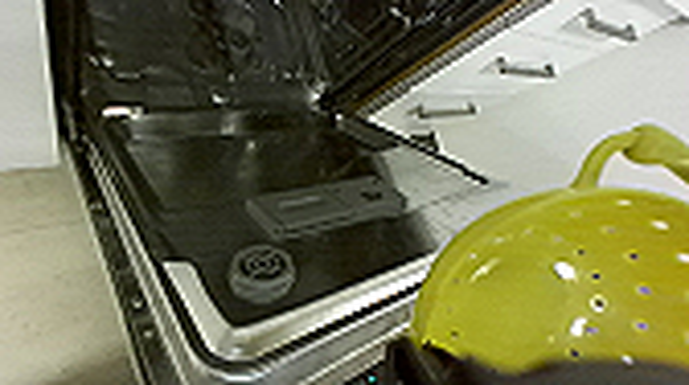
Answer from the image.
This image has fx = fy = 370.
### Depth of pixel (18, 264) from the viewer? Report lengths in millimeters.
about 719 mm

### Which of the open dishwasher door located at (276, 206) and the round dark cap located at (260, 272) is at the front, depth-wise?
the round dark cap

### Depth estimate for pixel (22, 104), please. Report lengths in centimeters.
about 48.4 cm

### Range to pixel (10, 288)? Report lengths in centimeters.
about 70.5 cm

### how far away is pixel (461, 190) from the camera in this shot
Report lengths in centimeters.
about 57.1 cm

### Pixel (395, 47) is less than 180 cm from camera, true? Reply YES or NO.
YES

